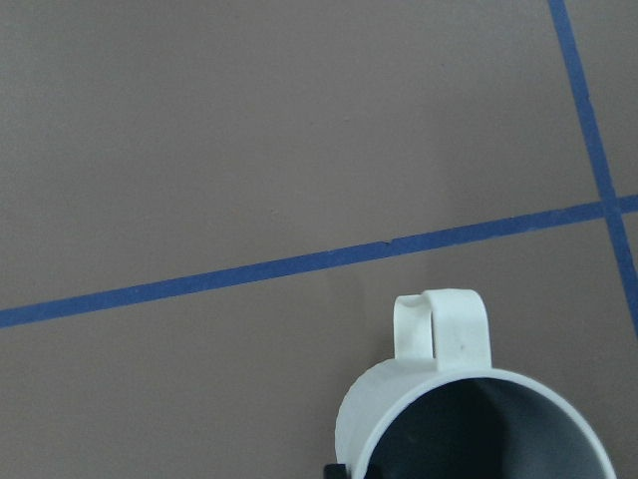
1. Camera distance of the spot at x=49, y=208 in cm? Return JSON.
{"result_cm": 27.0}
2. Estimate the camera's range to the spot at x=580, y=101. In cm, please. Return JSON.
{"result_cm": 27.9}
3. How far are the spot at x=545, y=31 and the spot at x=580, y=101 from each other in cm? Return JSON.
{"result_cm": 4.9}
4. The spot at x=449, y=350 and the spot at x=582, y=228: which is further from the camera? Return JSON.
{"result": "spot at x=582, y=228"}
